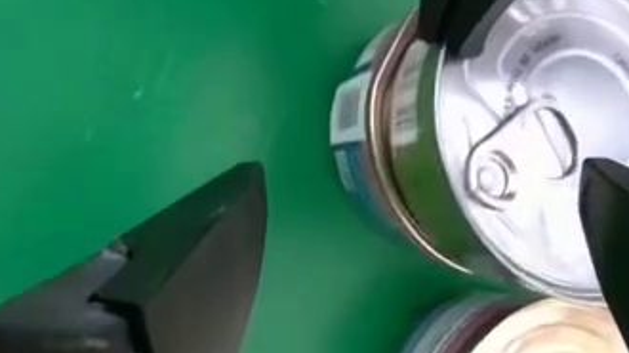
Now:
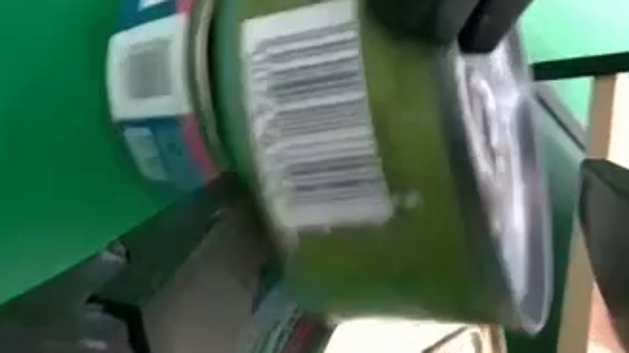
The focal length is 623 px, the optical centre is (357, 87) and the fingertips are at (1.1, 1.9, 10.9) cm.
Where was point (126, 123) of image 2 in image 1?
[336, 147]
